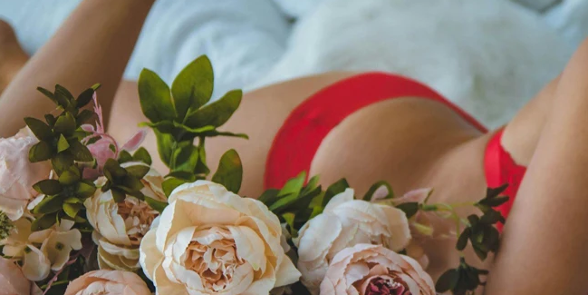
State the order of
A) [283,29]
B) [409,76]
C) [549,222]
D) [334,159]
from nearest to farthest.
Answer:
[549,222]
[334,159]
[409,76]
[283,29]

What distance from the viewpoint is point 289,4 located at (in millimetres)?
1757

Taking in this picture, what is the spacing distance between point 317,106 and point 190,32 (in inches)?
25.9

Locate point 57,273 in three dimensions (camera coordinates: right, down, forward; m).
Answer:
(-0.17, 0.09, 0.50)

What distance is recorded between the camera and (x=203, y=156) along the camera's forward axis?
22.7 inches

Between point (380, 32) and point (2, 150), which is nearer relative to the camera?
point (2, 150)

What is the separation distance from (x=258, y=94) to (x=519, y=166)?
1.55 ft

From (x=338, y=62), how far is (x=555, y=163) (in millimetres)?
793

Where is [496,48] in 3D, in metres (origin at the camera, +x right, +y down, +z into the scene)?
(0.41, -0.20, 1.35)

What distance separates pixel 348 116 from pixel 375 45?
1.31 feet

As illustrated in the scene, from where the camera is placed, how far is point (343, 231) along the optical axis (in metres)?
0.50

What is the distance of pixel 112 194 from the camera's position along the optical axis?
49 cm

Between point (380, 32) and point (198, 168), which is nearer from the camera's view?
point (198, 168)

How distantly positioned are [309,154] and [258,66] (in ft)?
1.78

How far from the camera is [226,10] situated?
164 centimetres

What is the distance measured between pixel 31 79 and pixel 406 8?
81 cm

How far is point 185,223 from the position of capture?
44cm

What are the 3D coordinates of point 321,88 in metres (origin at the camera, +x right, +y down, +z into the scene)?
(0.05, -0.10, 1.12)

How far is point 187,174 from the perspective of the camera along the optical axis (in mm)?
537

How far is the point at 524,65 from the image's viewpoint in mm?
1340

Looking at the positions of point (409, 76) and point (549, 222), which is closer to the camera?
point (549, 222)

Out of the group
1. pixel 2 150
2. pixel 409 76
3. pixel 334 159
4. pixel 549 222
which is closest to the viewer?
pixel 2 150

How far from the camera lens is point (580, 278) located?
64 centimetres
